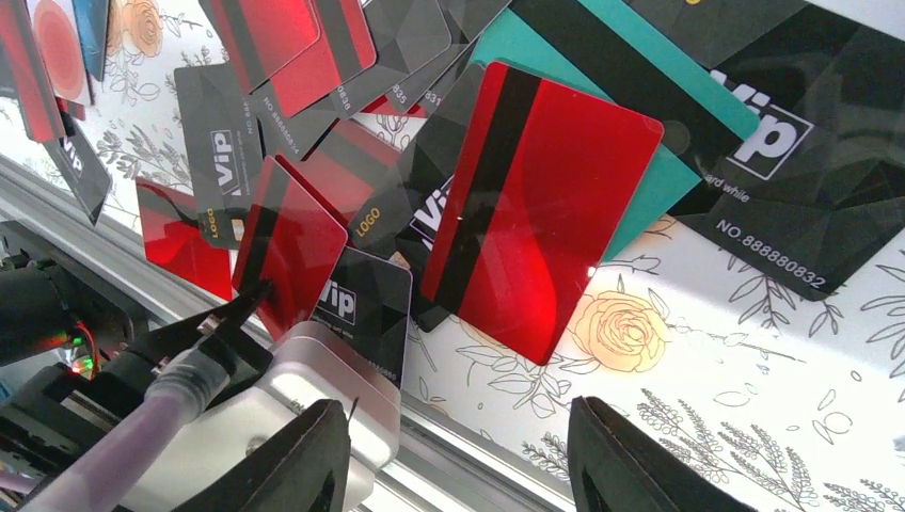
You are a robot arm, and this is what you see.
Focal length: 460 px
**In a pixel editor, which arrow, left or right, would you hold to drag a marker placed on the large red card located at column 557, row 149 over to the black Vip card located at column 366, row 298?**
Left

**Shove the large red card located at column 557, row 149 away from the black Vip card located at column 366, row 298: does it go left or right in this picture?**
Right

